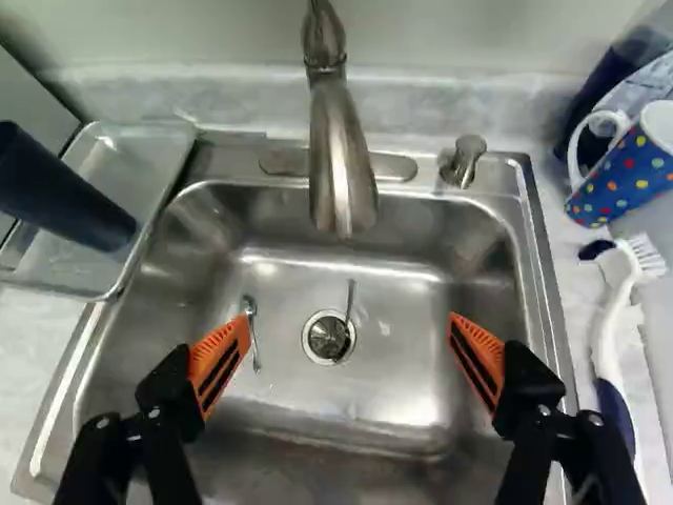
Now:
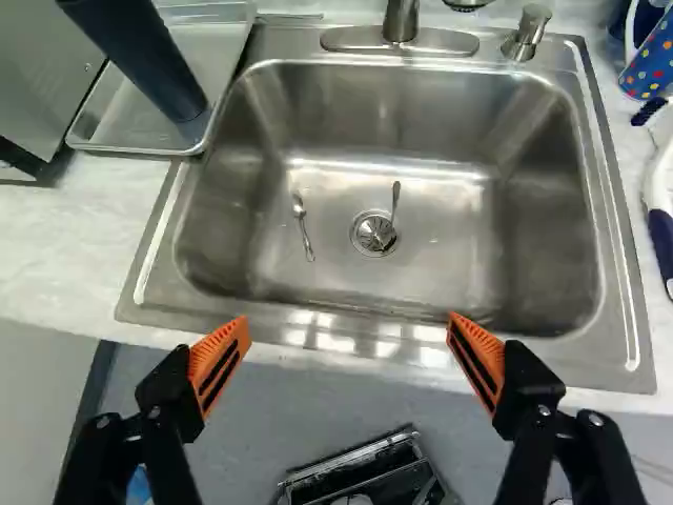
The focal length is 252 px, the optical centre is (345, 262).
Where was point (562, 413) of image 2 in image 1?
on the gripper
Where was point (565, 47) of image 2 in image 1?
[508, 168]
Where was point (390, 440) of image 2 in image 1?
out of view
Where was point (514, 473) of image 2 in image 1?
on the gripper
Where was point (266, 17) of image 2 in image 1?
[209, 133]
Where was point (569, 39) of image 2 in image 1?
[512, 158]
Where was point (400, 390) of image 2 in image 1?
hidden
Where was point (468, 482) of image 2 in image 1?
out of view
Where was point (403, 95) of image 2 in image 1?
hidden
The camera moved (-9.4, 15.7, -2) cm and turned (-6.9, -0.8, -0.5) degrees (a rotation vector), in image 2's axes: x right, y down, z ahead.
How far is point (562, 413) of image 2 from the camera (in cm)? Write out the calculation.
In image 1: it moves with the camera, so can't triangulate
Estimated depth ≈ 10.5 cm
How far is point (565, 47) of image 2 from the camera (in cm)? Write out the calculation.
In image 1: (508, 168)
Lens distortion: too large to triangulate
Estimated depth ≈ 39.4 cm
